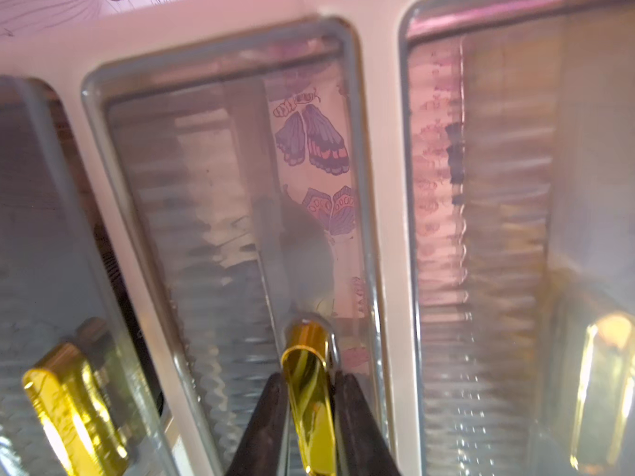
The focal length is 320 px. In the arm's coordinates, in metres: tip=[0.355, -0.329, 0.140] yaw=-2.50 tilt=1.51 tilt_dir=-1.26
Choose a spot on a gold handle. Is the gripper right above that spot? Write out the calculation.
Gold handle: pixel (63, 393)
Going straight down, the gripper lands at: (304, 393)
Gap right in the picture ≈ -0.015 m
Gap up in the picture ≈ 0.000 m
Picture right, in the arm's axes = (cos(yaw), sin(yaw)) = (cos(-2.50), sin(-2.50)) = (-0.801, -0.598)
Picture up, in the arm's axes = (-sin(yaw), cos(yaw)) = (0.598, -0.801)
Move = gap right · picture right + gap up · picture up = -0.015 · (-0.801, -0.598) + 0.000 · (0.598, -0.801) = (0.012, 0.009) m
New position = tip + move = (0.355, -0.329) + (0.012, 0.009) = (0.367, -0.320) m
Distance to move = √(0.012² + 0.009²) = 0.015 m
Lined up (within 0.02 m)? 0.015 < 0.02, so yes
